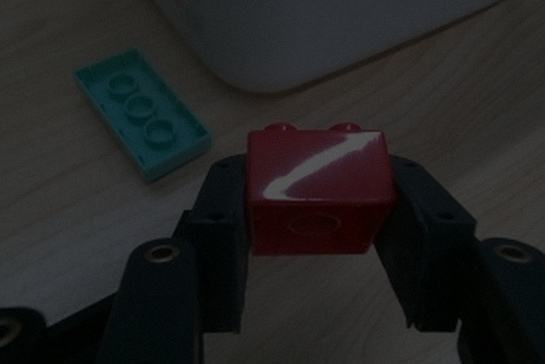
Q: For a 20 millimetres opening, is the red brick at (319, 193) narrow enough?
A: nope
